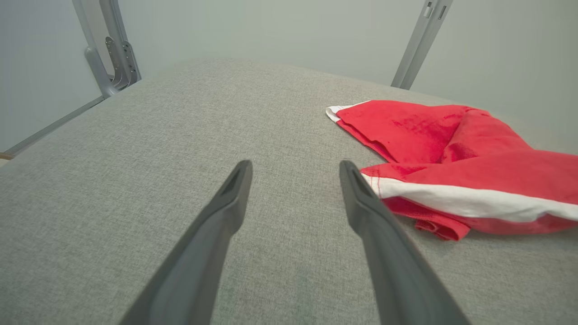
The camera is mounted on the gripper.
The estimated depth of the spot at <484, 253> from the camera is 6.7 in.
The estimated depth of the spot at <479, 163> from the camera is 7.1 in.
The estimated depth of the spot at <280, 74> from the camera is 15.2 in.
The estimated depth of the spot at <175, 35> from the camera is 29.8 in.
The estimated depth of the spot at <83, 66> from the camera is 26.8 in.
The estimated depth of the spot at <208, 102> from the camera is 11.4 in.
